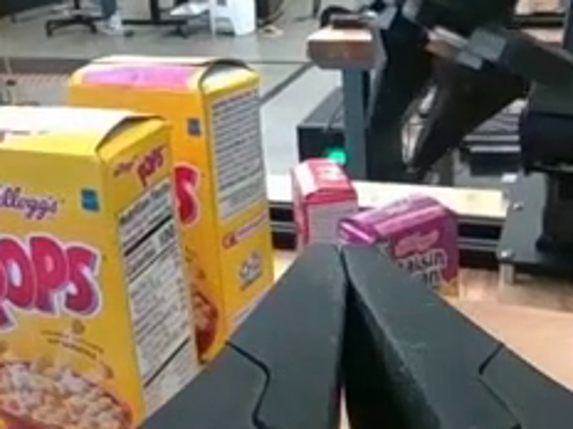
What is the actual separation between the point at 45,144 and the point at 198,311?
0.385 feet

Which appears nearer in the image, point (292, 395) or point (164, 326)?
point (292, 395)

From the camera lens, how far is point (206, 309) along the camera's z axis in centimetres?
35.0

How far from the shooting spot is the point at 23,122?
0.275 metres

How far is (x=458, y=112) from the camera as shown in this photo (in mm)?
493

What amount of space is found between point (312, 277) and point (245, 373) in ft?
0.080

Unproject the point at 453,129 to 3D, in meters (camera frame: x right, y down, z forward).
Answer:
(0.104, -0.054, 0.501)

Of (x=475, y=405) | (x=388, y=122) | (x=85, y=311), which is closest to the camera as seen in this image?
(x=475, y=405)

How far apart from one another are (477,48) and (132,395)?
10.74 inches

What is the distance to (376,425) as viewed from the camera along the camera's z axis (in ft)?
0.280

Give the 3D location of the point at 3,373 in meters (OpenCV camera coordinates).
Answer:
(-0.108, 0.060, 0.308)

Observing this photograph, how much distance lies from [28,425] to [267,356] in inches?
10.64

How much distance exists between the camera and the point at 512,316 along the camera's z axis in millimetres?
389

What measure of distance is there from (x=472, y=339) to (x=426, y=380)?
10mm

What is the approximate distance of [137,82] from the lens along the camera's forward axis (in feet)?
1.057

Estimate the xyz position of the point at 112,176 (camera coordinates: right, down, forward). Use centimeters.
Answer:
(-5.6, -1.3, 25.7)

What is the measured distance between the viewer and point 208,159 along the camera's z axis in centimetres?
31.9

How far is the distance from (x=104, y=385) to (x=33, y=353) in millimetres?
31

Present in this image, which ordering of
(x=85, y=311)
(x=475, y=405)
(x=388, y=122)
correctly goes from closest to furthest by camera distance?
1. (x=475, y=405)
2. (x=85, y=311)
3. (x=388, y=122)

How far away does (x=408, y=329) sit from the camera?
0.261 ft

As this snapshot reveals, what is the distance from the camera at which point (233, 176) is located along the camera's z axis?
13.18 inches

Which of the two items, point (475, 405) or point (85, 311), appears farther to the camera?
point (85, 311)
